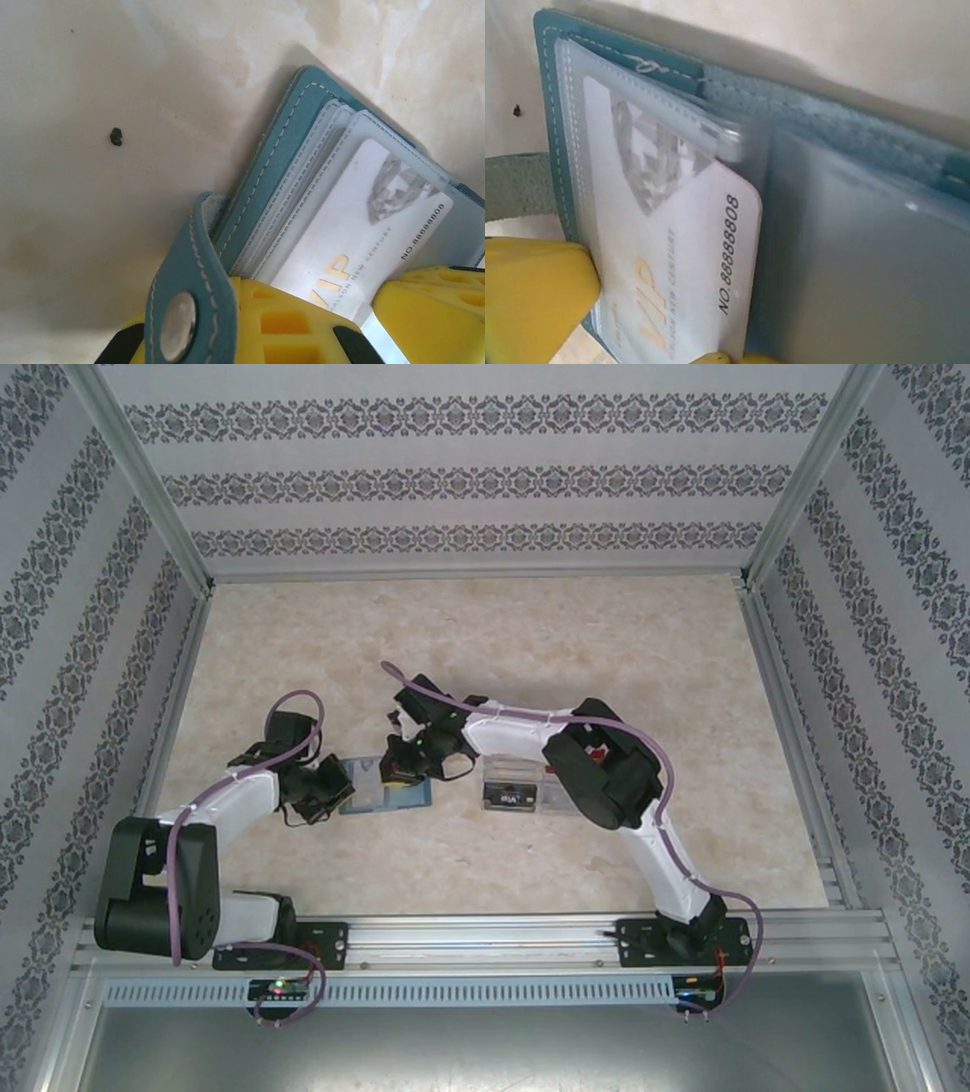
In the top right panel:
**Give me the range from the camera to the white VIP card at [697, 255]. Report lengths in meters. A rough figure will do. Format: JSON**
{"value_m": 0.09}

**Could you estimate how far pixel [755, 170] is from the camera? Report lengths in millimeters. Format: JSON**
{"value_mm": 75}

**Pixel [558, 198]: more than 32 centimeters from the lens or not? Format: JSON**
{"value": false}

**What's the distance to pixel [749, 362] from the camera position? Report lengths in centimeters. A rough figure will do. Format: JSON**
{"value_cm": 8}

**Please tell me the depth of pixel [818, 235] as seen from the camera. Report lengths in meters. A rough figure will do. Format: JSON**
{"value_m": 0.07}

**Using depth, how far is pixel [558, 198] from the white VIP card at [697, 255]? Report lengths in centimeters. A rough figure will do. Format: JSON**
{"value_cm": 7}

